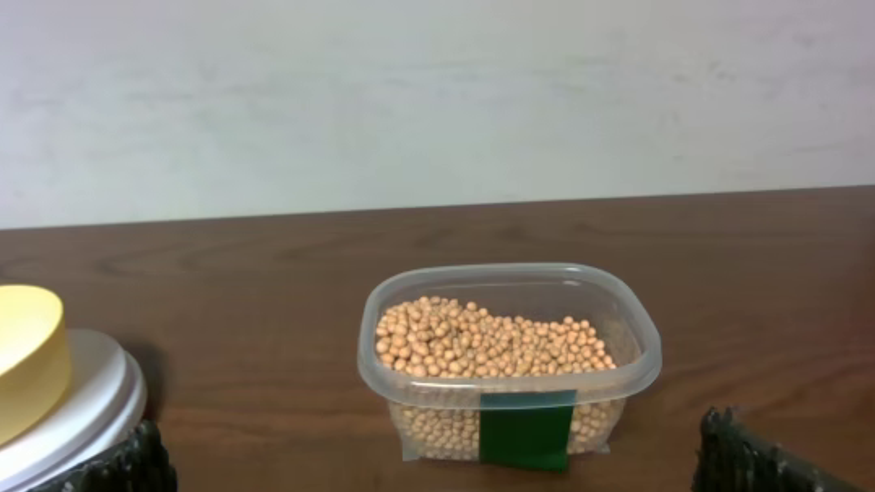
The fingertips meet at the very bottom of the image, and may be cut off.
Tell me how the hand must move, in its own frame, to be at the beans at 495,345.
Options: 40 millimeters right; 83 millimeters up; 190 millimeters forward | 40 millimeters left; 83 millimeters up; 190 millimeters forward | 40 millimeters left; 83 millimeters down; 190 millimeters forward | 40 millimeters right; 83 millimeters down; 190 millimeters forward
40 millimeters right; 83 millimeters down; 190 millimeters forward
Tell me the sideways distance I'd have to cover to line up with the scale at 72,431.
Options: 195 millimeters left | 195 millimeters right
195 millimeters left
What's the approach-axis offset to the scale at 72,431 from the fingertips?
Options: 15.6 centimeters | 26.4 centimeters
15.6 centimeters
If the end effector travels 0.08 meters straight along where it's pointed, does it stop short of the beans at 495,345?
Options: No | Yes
Yes
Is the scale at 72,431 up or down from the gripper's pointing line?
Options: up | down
down
